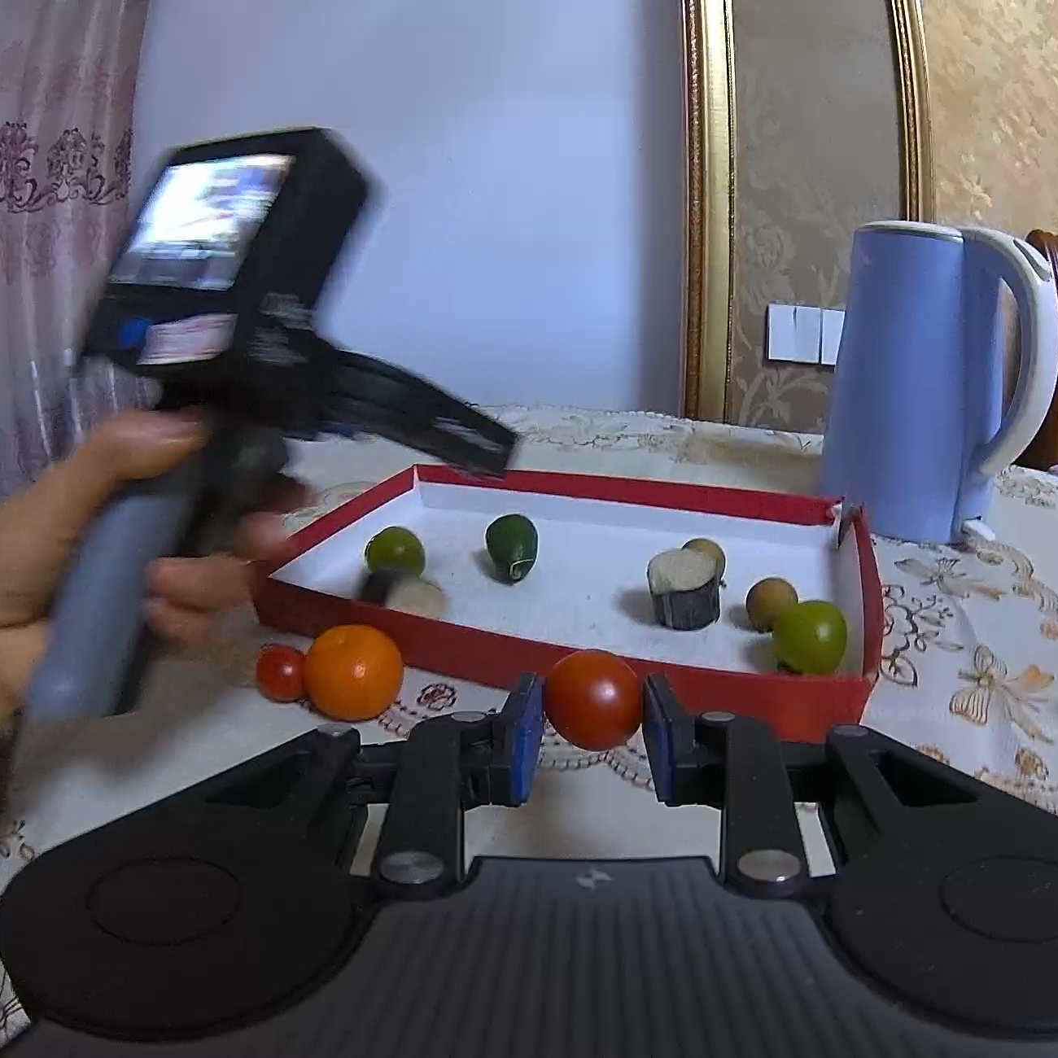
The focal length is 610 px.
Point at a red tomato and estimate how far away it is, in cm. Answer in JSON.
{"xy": [595, 698], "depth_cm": 12.7}
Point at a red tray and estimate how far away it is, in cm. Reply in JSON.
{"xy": [762, 680], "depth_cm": 21.5}
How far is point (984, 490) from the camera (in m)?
0.378
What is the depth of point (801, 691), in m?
0.213
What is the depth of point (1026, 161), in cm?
73.2
